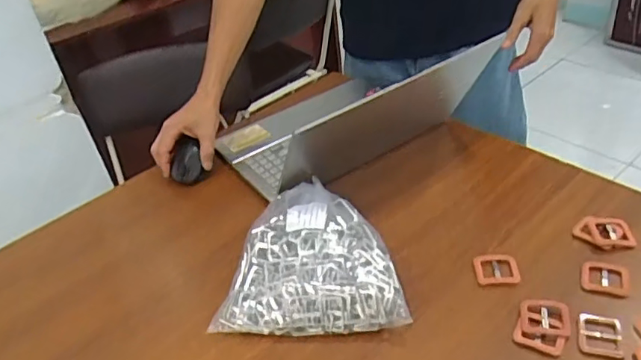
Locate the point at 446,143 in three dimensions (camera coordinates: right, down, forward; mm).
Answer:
(208, -61, 913)

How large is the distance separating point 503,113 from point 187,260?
0.746m

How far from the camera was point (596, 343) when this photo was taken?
0.595 m

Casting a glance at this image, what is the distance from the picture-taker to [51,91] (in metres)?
1.089

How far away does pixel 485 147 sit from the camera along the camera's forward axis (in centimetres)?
90.3

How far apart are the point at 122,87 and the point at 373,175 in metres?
0.648

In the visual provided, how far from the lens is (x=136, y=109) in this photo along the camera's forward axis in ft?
4.098

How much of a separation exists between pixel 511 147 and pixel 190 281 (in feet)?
1.785

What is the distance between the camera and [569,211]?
76.2 cm

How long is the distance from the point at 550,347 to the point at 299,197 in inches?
13.86

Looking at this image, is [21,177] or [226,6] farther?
[21,177]

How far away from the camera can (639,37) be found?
2488 millimetres

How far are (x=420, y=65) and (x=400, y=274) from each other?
0.505 metres

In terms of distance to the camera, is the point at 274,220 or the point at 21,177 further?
the point at 21,177

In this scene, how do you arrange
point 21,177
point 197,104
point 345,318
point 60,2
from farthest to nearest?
point 60,2 > point 21,177 > point 197,104 > point 345,318

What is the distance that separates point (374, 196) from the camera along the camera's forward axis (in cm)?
81.9

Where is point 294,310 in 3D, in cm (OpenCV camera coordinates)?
(-3.0, 15.2, 64.5)

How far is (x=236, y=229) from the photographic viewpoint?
79.9cm

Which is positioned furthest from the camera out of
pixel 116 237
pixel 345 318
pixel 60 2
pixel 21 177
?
pixel 60 2

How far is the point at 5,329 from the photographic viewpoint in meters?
0.699

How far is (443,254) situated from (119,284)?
432mm

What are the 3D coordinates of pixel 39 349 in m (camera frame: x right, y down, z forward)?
(-0.341, 0.206, 0.670)
